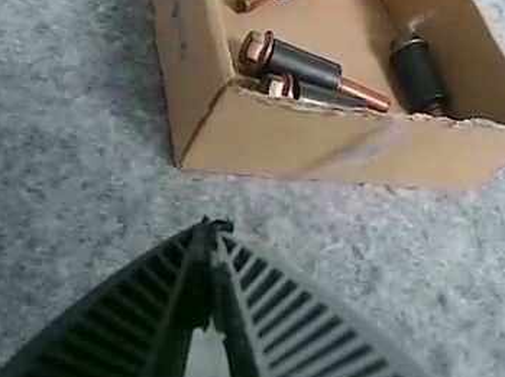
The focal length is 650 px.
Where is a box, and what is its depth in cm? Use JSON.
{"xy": [223, 137], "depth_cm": 23.1}
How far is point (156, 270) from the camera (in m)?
0.114
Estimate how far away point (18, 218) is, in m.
0.208
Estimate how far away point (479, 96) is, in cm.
30.0
